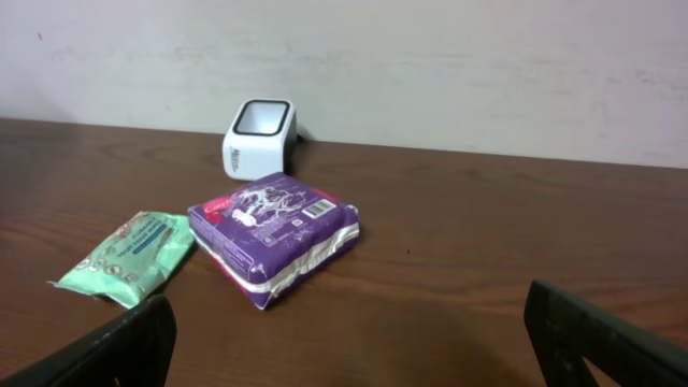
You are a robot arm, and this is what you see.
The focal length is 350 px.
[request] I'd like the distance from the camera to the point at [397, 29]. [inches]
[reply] 20.2
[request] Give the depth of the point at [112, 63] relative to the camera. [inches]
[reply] 24.5
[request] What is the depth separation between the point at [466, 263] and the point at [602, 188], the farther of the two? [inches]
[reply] 5.1
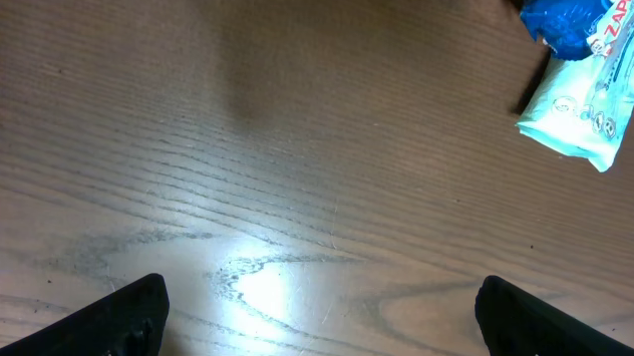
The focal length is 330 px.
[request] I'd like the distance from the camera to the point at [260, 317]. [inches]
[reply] 9.5
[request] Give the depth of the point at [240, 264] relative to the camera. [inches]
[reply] 9.0
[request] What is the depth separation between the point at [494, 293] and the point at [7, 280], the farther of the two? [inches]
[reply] 4.7
